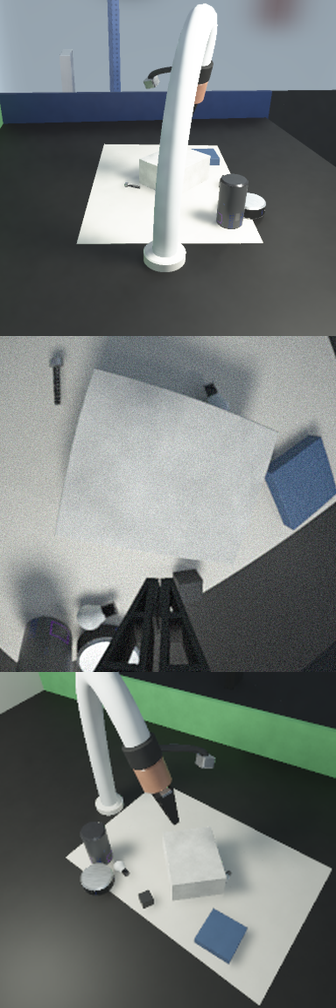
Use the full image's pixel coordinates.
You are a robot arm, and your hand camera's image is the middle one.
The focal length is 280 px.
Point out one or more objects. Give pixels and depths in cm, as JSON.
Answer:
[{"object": "bulb", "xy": [215, 396], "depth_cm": 27.4}, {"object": "box", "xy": [161, 472], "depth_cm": 22.1}, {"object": "can", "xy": [45, 651], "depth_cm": 25.7}, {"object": "cube", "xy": [189, 584], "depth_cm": 31.8}, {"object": "bolt", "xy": [56, 377], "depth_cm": 23.8}]

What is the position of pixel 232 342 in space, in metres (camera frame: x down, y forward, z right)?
(-0.184, 0.278, 0.072)

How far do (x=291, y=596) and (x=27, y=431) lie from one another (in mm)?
443

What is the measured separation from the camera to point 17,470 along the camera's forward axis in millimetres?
263

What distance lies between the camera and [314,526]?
387 millimetres

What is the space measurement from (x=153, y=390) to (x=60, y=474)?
0.449ft

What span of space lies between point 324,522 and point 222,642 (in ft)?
0.820

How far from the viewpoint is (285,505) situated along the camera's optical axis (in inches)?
12.91

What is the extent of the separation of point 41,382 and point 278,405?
0.271 metres

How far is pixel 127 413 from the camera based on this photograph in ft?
0.660

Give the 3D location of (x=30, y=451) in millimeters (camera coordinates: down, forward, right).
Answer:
(-53, 261, -141)

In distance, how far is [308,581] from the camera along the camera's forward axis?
419 mm

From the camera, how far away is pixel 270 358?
0.294 meters

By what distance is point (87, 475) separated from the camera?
0.679 ft

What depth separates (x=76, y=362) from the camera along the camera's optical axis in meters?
0.247
